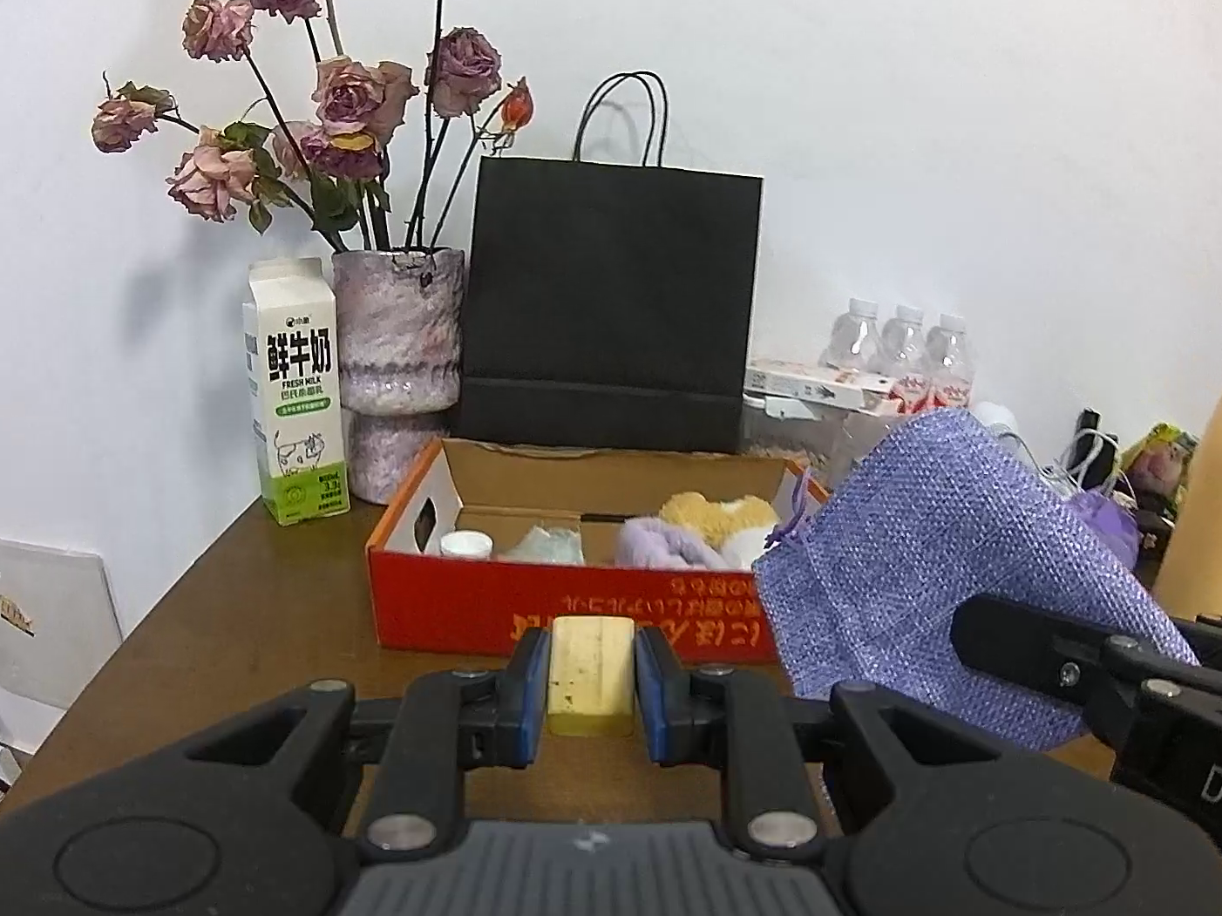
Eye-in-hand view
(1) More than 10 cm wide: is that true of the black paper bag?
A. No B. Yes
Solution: B. Yes
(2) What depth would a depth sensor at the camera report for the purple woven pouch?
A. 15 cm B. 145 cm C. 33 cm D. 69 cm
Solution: A. 15 cm
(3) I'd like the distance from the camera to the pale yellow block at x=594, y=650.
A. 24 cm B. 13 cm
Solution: B. 13 cm
